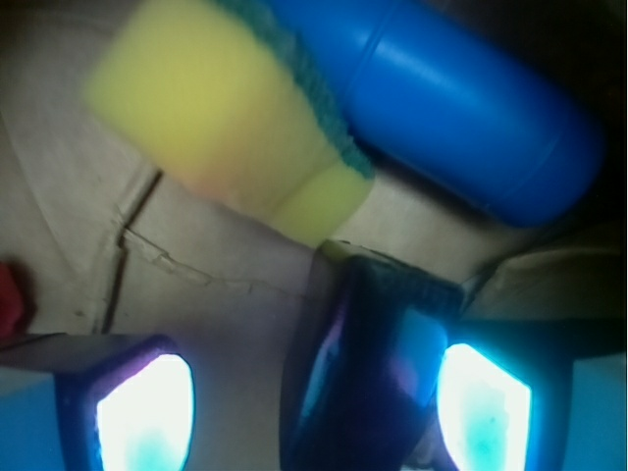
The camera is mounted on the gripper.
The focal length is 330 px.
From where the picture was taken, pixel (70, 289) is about 9.2 centimetres away.
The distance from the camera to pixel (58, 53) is 8.7 centimetres.
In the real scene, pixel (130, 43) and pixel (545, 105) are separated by 7.5 centimetres, point to point.
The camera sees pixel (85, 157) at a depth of 9.0 centimetres.
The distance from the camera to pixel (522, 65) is 6.4 centimetres.
